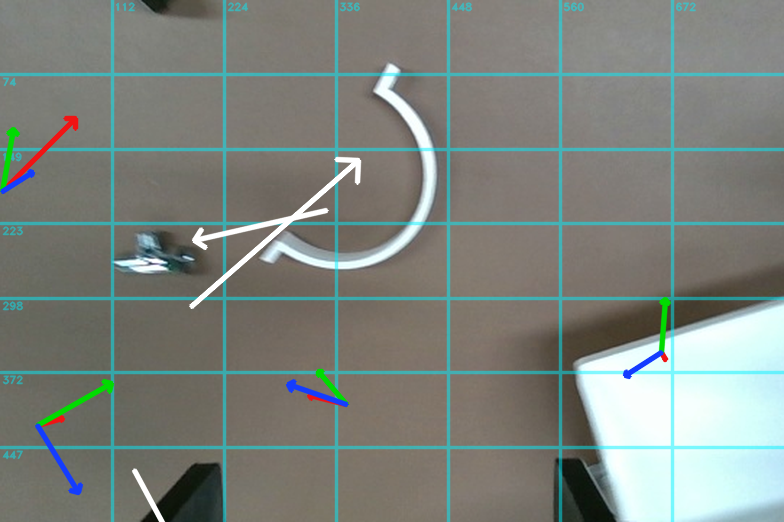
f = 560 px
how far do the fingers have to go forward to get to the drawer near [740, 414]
27 cm.
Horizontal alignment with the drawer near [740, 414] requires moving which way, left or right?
Right.
